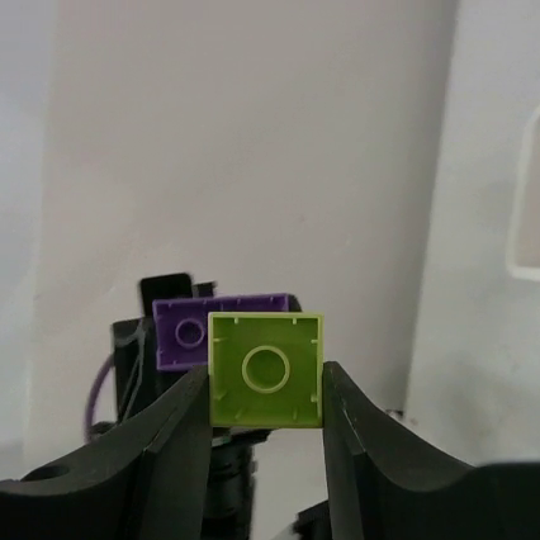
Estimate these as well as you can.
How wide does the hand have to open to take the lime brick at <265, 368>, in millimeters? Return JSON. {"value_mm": 31}
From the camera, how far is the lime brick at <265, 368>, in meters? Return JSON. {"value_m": 0.140}
